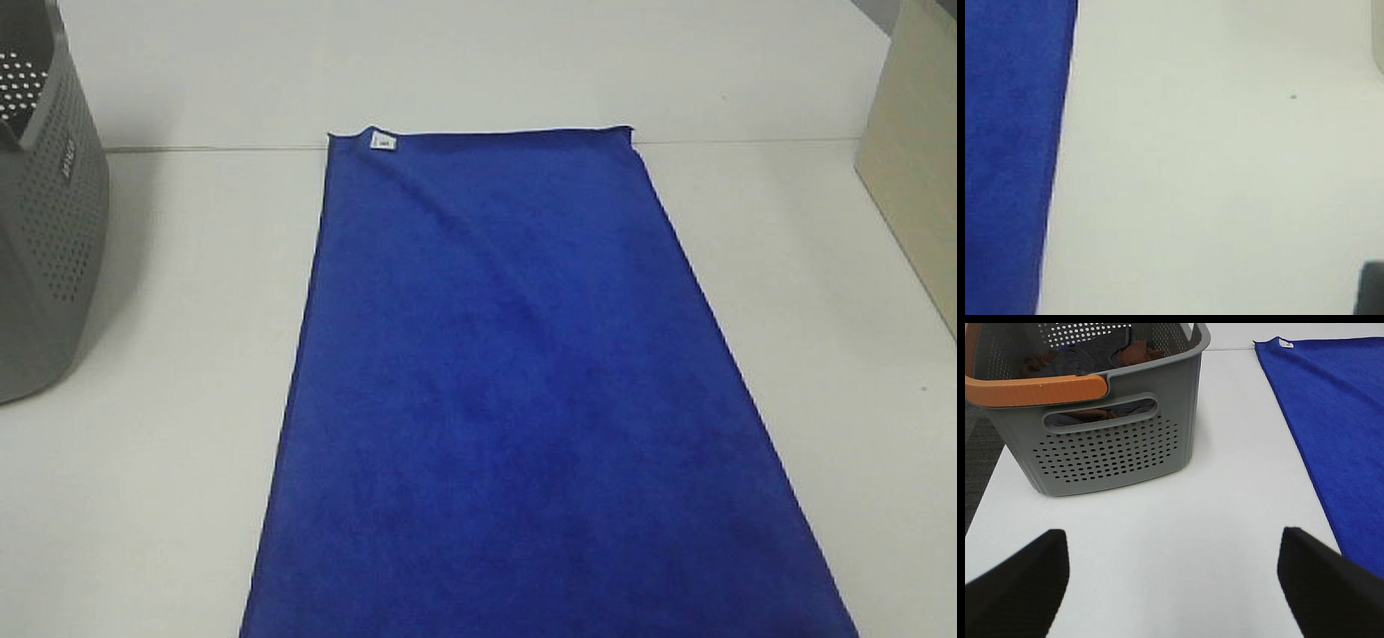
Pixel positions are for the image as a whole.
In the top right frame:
The point at column 1030, row 288 or the point at column 1291, row 130: which one is farther away from the camera?
The point at column 1291, row 130
What distance separates the point at column 1283, row 208 from the camera? (in millimeters)
Approx. 414 mm
What is the depth value of the point at column 1291, row 128? (in millimeters)
Approx. 445 mm
Give me the range from the camera to the point at column 1201, row 26. (in millimeters)
Approx. 489 mm
How far away does the point at column 1151, row 306 sit from the point where this was shot? (in millimeters)
Approx. 381 mm
Quick check: how far is the point at column 1201, row 26 from the point at column 992, row 115? (in millimeters)
Approx. 138 mm
What's the camera's distance to the point at column 992, row 115? (in millimeters)
Approx. 440 mm
I'm wondering how far the point at column 1283, row 208 is from the point at column 1291, row 130. (in millimeters)
Approx. 51 mm
